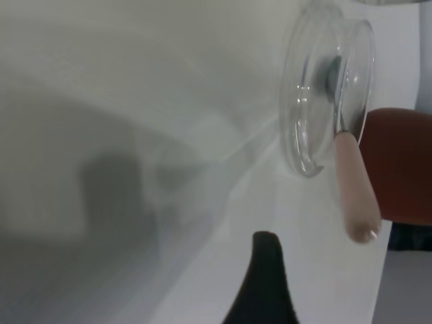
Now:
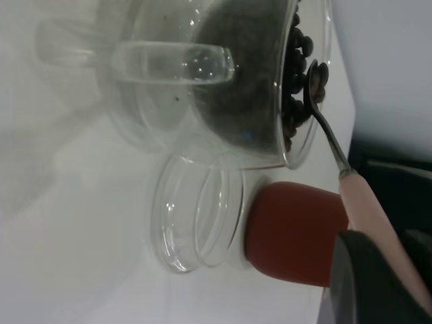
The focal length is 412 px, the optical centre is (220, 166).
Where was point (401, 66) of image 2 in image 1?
out of view
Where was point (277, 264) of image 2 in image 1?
[387, 194]
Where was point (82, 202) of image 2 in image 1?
[232, 20]
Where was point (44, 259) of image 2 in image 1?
[196, 76]
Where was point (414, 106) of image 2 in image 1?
out of view
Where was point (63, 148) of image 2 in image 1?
out of view
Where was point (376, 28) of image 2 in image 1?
out of view
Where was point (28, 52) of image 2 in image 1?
out of view
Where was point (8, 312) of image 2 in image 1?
[159, 126]
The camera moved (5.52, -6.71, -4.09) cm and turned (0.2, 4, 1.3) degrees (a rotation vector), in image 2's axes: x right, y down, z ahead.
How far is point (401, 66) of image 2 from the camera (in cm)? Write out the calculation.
Same point in image 1: out of view, so can't triangulate
Depth by eye ~ 73.3 cm
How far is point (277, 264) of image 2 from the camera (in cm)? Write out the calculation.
Same point in image 1: (387, 194)
Lens distortion: small
With the camera's turn undone = (387, 194) rotated by (-0.2, -4, -1.3) degrees = (355, 191)
Disparity in x = 355 - 277 = 78 px
Pixels from centre = 355 - 220 = 135 px
Depth = (focal length * move right - pixels from centre * move ahead) / disparity = (412 * 5.52 - 135 * (-4.09)) / 78 = (2274.24 - (-552.15)) / 78 = 2826.39 / 78 = 36.2 cm
